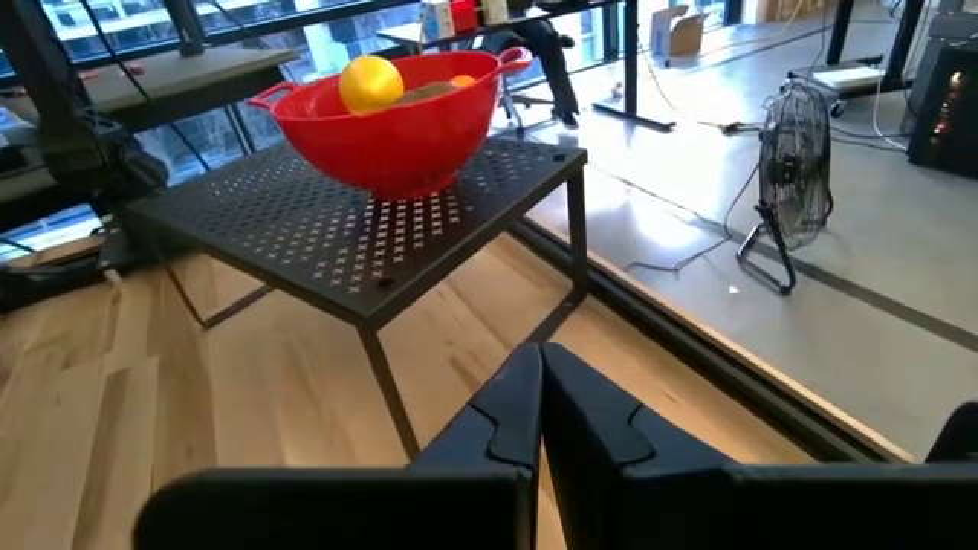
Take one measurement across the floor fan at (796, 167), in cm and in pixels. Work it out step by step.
True size ≈ 66.2 cm
Opposite edges: (774, 286), (812, 89)
Size in pixels = sqrt((812 - 774)^2 + (286 - 89)^2) = 201 px
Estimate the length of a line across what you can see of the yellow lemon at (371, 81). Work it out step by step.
True size ≈ 4.2 cm
Opposite edges: (341, 97), (397, 69)
Size in pixels = sqrt((397 - 341)^2 + (97 - 69)^2) = 63 px
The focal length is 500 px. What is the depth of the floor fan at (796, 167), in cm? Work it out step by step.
Depth = focal length * true size / size in pixels = 500 * 66.2 / 201 = 164.7 cm
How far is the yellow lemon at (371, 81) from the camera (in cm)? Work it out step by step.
Depth = focal length * true size / size in pixels = 500 * 4.2 / 63 = 33.3 cm
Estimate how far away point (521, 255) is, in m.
0.514
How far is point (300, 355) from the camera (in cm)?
43.5
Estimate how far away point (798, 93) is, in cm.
160.4
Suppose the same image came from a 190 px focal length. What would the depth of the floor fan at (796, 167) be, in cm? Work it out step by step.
Depth = focal length * true size / size in pixels = 190 * 66.2 / 201 = 62.6 cm
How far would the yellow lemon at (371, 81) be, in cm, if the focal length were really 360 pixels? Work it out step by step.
Depth = focal length * true size / size in pixels = 360 * 4.2 / 63 = 24.0 cm
